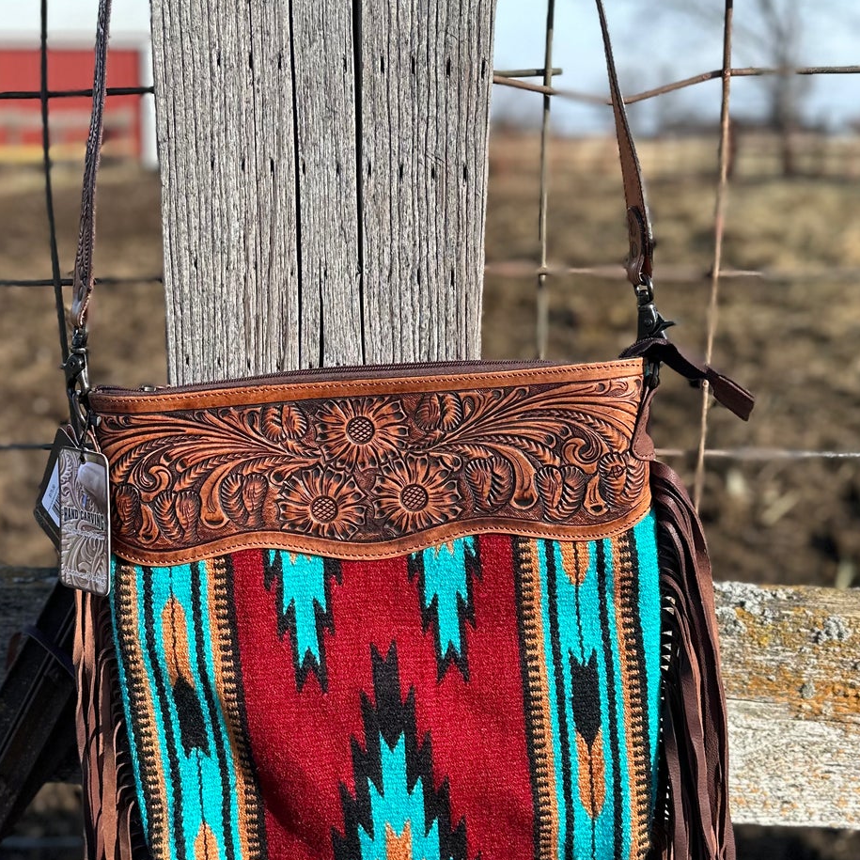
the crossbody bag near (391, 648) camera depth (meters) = 0.743
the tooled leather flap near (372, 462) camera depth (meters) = 0.731
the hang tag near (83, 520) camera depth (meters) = 0.744
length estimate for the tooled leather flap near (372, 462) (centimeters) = 24.5
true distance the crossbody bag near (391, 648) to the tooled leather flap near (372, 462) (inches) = 3.5
